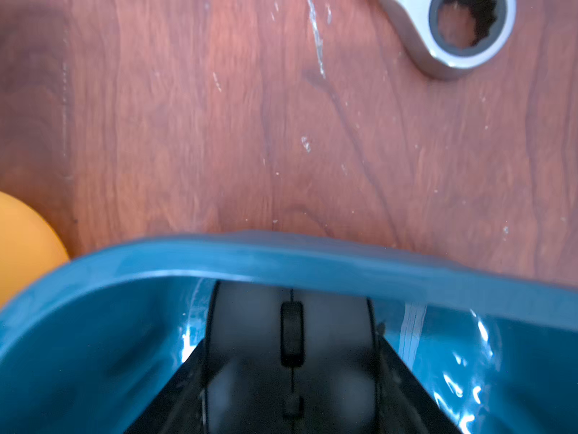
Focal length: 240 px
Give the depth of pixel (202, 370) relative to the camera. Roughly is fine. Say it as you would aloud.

seventy-three millimetres

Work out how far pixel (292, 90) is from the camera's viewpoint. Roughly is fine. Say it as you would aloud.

ninety-five millimetres

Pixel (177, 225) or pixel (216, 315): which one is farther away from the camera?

pixel (177, 225)

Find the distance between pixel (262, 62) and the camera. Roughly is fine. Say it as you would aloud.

ninety-four millimetres

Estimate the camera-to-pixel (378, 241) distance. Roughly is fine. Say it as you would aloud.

one hundred millimetres

